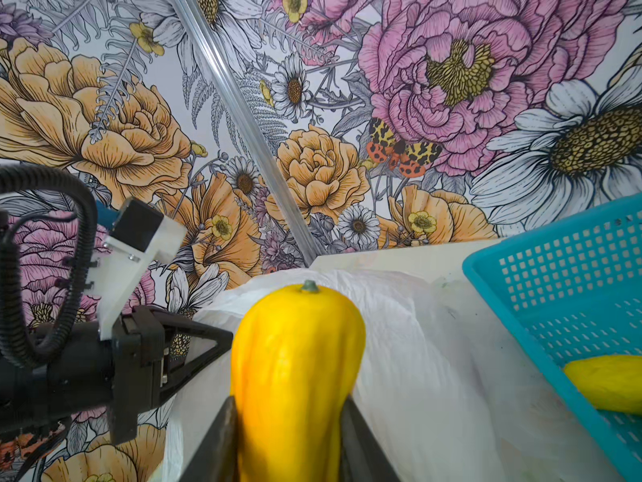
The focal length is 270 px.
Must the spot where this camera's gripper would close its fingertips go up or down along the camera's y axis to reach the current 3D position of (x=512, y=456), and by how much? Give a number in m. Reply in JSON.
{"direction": "down", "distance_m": 0.153}

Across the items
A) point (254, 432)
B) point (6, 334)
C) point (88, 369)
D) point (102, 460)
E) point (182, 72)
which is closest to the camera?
point (254, 432)

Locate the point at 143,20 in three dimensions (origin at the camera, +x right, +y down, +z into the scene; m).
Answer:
(-0.393, -0.451, 0.571)

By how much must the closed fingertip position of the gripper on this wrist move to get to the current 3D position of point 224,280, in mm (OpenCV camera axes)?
(-239, 41, 570)

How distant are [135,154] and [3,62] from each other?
0.213 m

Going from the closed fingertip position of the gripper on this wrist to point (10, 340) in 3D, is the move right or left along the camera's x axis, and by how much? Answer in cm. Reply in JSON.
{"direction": "left", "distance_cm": 13.3}

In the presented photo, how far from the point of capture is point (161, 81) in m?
0.590

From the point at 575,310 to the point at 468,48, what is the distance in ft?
1.309

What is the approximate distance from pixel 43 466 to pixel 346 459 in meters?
0.618

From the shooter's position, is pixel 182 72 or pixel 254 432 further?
pixel 182 72

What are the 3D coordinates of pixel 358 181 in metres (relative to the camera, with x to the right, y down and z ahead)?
(0.089, -0.137, 0.706)

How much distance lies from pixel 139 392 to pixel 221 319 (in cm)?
8.2

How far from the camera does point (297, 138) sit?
2.375 ft

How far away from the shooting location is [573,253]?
1.309 feet

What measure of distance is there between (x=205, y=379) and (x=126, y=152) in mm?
503

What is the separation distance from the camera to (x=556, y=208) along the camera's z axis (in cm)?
54.4

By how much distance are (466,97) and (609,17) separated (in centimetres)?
16.0

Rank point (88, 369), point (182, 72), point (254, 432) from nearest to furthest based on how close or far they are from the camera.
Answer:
point (254, 432)
point (88, 369)
point (182, 72)

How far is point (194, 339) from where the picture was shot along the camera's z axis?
0.222m

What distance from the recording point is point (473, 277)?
381 mm

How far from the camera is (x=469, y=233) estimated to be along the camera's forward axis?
2.107ft

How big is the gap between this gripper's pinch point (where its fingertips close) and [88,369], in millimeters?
151

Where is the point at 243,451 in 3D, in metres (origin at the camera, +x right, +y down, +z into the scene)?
(-0.023, 0.058, 0.074)

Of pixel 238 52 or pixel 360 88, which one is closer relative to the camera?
pixel 360 88

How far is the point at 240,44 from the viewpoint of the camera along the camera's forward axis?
65.5cm

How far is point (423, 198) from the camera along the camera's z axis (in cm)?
64.9

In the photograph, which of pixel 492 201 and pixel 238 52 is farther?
pixel 238 52
